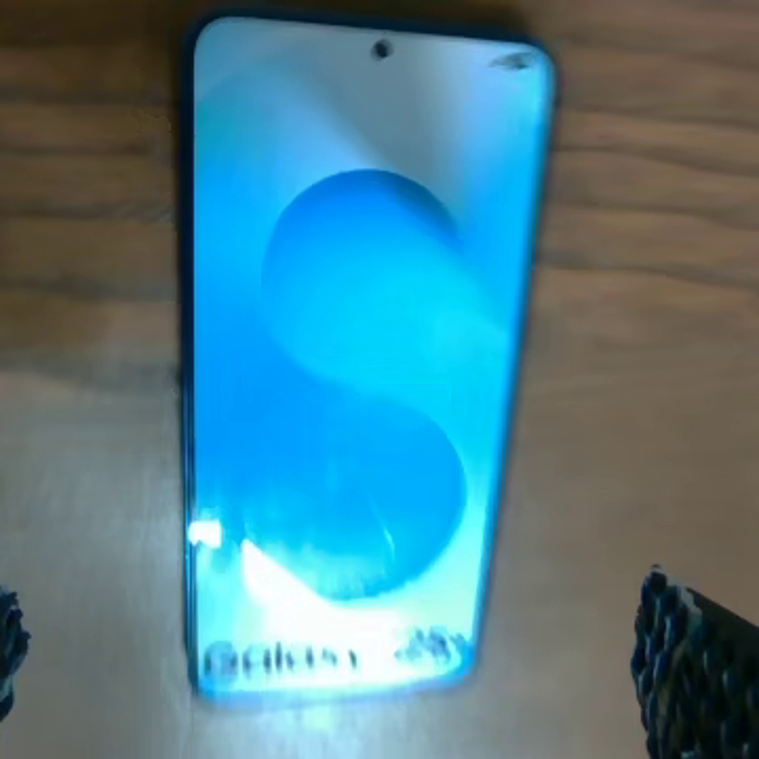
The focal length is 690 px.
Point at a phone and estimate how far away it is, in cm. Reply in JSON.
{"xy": [363, 150], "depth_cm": 13.2}
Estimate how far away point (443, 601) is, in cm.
17.2
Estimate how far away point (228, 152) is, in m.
0.128
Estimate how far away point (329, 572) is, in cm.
16.2
